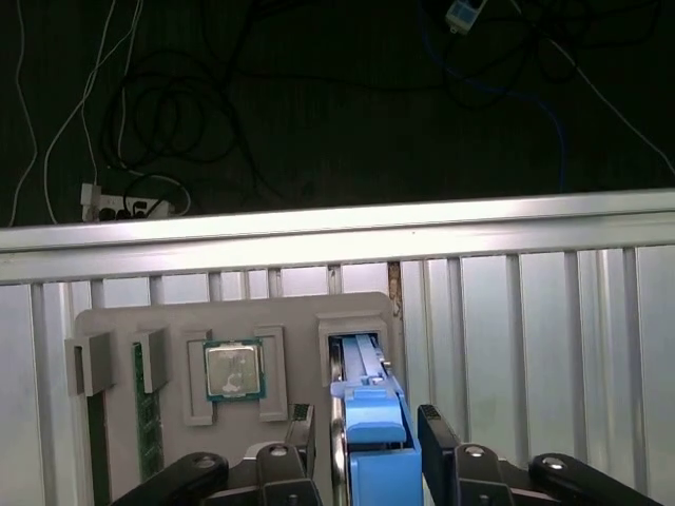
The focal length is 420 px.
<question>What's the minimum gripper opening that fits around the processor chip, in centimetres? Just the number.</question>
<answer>3.5</answer>
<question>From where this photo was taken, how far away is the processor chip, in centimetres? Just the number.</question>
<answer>25.7</answer>
